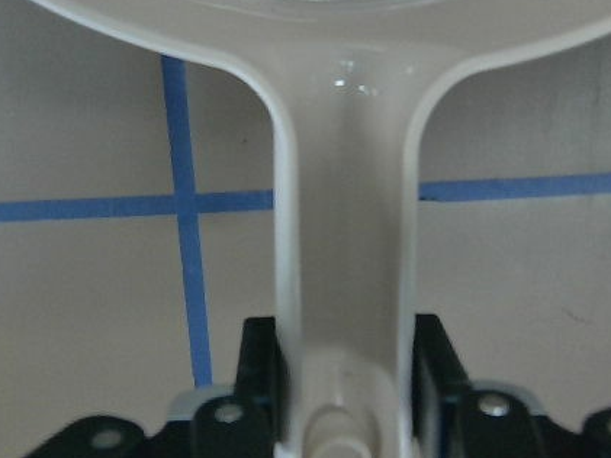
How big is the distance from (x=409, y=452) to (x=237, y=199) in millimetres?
180

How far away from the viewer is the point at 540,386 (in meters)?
0.357

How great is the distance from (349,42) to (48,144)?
190 mm

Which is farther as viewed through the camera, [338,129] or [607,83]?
[607,83]

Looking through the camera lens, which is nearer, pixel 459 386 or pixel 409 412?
pixel 459 386

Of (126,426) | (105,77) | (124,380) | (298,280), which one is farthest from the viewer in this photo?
(124,380)

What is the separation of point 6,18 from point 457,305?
246mm

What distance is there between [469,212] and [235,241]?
11.1cm

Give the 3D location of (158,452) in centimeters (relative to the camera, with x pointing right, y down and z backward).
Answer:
(-2.3, 3.5, -10.9)

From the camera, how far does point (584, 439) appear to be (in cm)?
11.1

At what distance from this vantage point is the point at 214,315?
13.24 inches

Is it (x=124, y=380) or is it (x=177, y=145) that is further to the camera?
(x=124, y=380)

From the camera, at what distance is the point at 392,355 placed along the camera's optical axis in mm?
154

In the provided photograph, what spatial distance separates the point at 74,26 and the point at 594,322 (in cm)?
28.4

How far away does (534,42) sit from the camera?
0.146 meters

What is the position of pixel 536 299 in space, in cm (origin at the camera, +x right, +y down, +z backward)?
(11.4, 3.4, -33.9)

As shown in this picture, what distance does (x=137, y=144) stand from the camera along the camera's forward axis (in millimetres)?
305

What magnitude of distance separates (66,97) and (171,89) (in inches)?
1.86

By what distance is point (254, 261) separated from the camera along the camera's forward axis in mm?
326

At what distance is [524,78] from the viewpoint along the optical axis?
300 millimetres

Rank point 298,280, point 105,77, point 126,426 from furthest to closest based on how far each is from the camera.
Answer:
point 105,77, point 298,280, point 126,426

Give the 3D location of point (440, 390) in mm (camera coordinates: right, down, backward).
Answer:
(24, 29, -125)

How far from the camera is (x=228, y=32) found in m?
0.162
